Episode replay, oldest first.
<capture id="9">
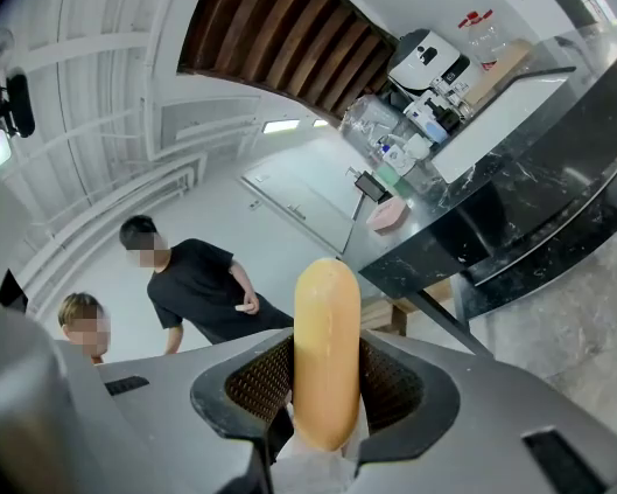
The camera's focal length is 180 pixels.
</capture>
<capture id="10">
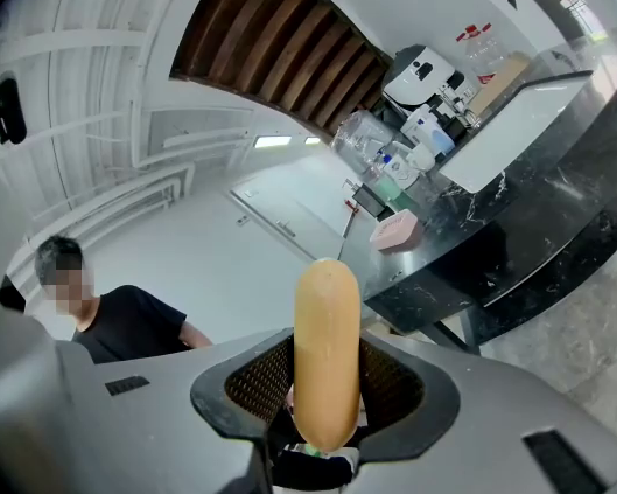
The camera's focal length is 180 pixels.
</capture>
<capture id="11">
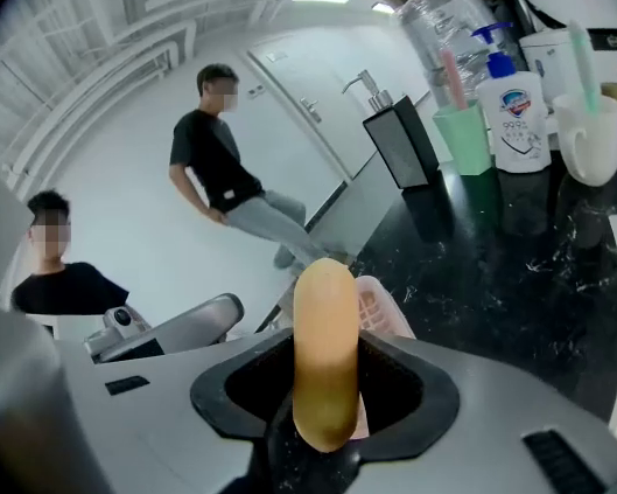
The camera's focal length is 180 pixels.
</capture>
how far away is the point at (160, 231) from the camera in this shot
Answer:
~1.30 metres
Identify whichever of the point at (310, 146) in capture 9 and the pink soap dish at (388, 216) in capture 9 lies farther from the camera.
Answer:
the point at (310, 146) in capture 9
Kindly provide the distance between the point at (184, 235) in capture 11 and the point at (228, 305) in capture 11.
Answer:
~1.65 metres
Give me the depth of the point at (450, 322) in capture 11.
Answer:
~0.10 metres
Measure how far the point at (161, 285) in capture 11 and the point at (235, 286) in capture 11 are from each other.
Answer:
~0.69 metres
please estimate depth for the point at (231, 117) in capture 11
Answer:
~1.37 metres
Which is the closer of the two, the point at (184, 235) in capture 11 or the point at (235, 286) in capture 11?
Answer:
the point at (184, 235) in capture 11
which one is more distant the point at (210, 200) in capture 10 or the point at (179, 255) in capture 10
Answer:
the point at (210, 200) in capture 10
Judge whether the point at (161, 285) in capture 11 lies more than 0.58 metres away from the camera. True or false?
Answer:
true
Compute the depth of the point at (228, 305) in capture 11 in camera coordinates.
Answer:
~0.11 metres
